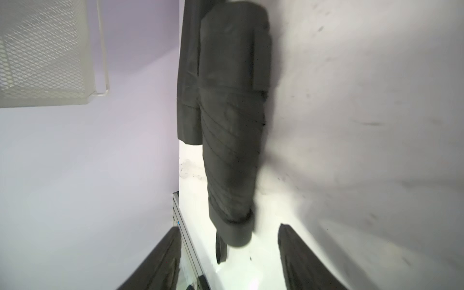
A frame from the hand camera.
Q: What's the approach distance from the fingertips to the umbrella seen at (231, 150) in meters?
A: 0.037
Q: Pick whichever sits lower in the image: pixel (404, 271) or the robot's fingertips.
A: pixel (404, 271)
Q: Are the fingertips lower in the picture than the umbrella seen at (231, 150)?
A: yes
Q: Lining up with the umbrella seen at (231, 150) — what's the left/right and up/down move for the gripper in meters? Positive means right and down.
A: (0.001, -0.033)
